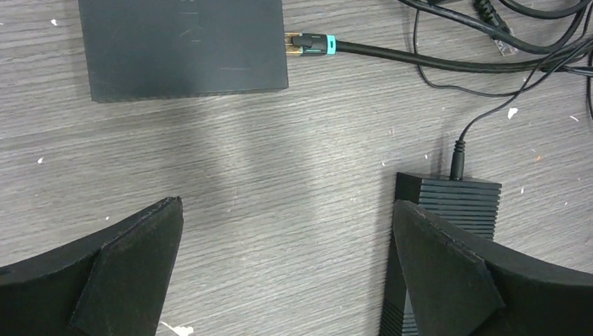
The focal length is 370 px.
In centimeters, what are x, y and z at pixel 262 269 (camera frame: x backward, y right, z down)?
(-23.1, -2.2, 6.4)

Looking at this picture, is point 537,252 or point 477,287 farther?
point 537,252

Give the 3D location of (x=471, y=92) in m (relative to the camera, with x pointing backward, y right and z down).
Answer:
(-0.264, 0.127, -0.055)

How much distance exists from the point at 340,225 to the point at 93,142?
0.157 metres

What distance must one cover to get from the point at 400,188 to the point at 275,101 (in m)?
0.102

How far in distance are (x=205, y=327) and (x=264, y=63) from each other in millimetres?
162

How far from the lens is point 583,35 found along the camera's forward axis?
286 millimetres

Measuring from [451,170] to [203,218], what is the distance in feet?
0.553

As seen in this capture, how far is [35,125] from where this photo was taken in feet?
0.615

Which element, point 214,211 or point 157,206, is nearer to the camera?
point 157,206

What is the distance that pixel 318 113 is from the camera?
23.2cm

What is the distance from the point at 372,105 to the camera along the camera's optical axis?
24.2cm

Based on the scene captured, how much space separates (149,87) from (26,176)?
83mm

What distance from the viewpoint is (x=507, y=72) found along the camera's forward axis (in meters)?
0.268

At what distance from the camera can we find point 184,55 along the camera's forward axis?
18.2 centimetres

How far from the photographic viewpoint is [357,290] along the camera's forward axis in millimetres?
253

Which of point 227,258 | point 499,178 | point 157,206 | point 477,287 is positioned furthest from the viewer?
point 499,178

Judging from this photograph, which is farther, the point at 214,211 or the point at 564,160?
the point at 564,160

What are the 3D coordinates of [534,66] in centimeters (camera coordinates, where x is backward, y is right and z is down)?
(-27.3, 18.0, -7.7)

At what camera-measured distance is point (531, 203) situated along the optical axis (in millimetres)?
291

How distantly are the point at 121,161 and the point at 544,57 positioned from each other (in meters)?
0.307

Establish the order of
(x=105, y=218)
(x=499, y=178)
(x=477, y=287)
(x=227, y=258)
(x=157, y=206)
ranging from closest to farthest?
1. (x=477, y=287)
2. (x=157, y=206)
3. (x=105, y=218)
4. (x=227, y=258)
5. (x=499, y=178)

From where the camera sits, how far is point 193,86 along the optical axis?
0.607 ft
